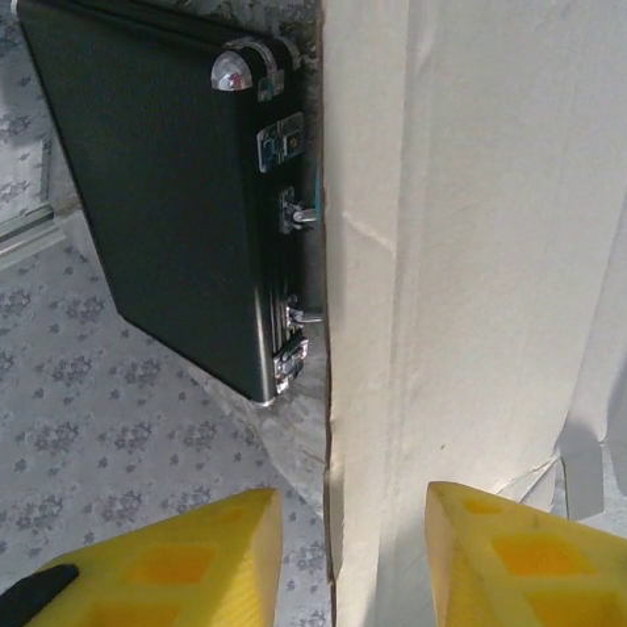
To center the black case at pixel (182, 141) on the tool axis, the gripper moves 10.2 centimeters left and 3.5 centimeters up.
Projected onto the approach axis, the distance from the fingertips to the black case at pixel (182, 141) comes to 25.9 centimeters.
